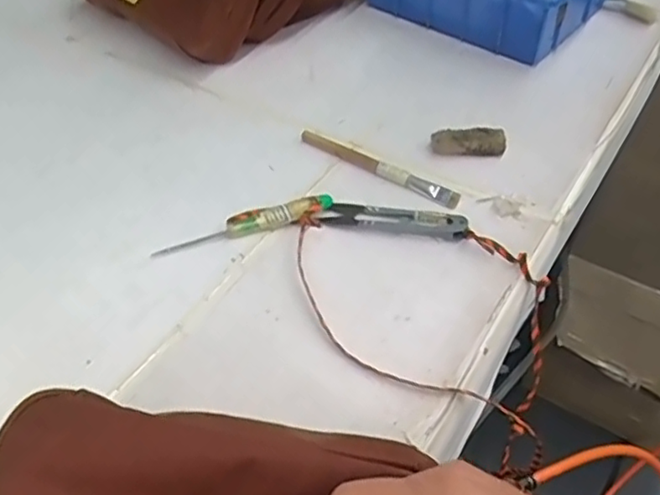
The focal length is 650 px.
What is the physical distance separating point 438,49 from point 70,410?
449 mm

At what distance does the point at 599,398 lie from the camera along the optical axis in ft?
3.460

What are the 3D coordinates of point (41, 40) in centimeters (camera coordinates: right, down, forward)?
(-26.7, -19.1, 61.9)

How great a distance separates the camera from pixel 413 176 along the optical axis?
17.62 inches

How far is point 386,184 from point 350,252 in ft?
0.235

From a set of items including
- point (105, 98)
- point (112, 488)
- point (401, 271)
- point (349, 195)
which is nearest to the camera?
point (112, 488)

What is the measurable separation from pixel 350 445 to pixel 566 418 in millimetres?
980

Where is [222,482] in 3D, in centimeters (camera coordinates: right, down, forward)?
(-4.1, 9.0, 25.2)

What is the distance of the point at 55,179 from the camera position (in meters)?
0.490

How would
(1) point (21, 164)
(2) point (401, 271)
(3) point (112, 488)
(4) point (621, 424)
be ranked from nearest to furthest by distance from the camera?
(3) point (112, 488)
(2) point (401, 271)
(1) point (21, 164)
(4) point (621, 424)

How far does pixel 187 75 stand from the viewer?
1.872 feet

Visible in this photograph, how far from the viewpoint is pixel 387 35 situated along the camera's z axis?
0.599 meters

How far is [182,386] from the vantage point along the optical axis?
0.359 meters

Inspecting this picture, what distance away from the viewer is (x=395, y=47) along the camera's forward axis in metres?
0.584

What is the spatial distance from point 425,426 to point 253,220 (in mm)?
176

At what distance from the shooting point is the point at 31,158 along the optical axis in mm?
513

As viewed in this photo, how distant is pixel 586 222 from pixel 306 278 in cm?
56.7

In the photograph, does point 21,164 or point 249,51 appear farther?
point 249,51

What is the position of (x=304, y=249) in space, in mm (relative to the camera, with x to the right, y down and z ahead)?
(-16, 1, 408)

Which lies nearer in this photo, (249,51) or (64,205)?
(64,205)

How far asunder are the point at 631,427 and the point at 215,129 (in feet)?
2.943

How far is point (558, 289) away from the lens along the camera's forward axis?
89.8 centimetres

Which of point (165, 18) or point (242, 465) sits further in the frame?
point (165, 18)
